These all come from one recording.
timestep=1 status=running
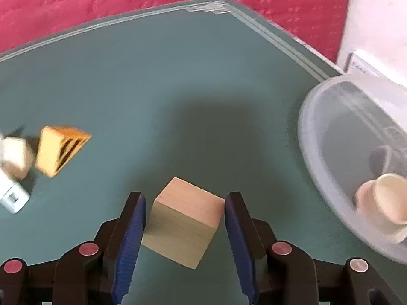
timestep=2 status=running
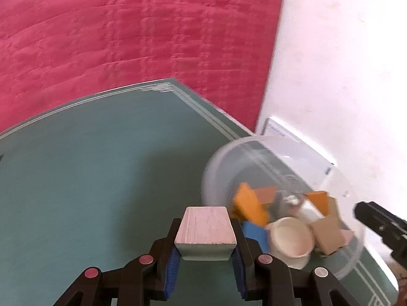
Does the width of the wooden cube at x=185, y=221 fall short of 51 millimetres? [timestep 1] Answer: Yes
